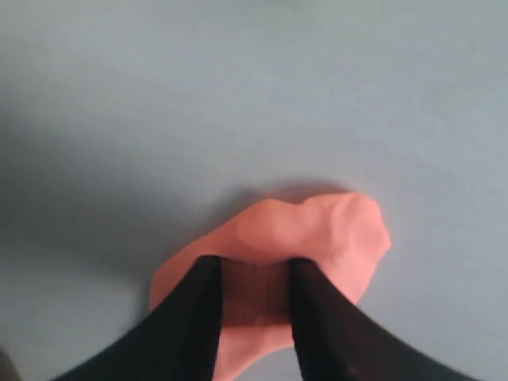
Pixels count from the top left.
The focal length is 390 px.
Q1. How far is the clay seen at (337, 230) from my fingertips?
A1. approximately 3.2 centimeters

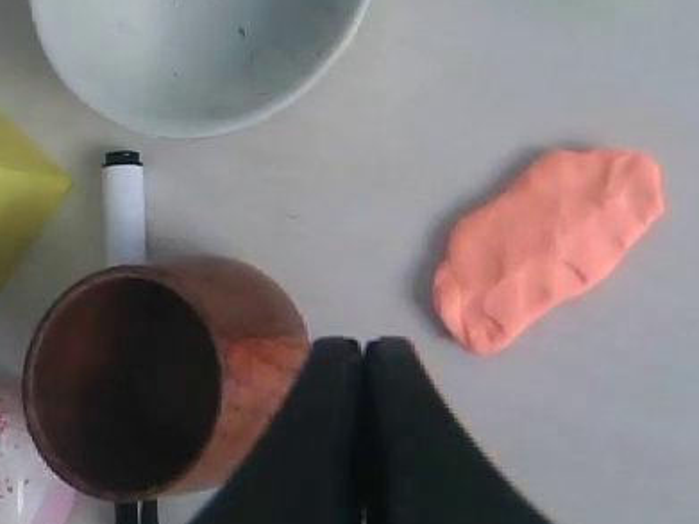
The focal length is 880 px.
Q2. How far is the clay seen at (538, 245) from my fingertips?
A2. approximately 18.0 centimeters

